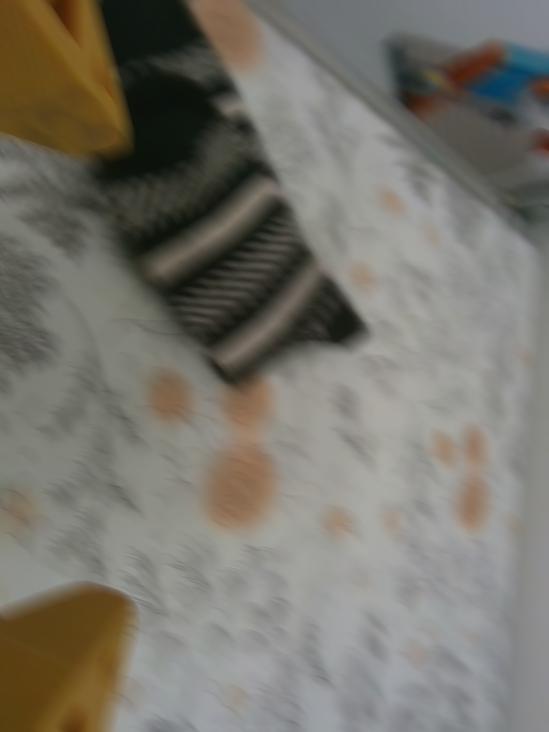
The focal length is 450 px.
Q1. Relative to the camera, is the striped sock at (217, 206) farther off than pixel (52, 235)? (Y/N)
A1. Y.

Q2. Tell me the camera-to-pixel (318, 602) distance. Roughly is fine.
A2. 24 centimeters.

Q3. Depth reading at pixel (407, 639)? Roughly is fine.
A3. 28 centimeters.

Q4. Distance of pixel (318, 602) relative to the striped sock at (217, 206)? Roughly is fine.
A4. 20 centimeters.

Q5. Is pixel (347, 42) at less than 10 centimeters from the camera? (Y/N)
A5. N.

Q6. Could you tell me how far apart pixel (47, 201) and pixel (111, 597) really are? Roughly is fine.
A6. 14 centimeters.

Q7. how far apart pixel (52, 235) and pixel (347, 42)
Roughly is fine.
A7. 27 centimeters.

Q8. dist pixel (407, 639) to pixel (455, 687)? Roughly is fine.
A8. 7 centimeters.

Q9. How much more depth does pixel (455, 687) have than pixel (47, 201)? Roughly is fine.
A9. 14 centimeters.

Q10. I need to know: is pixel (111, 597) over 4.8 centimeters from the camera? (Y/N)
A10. Y.

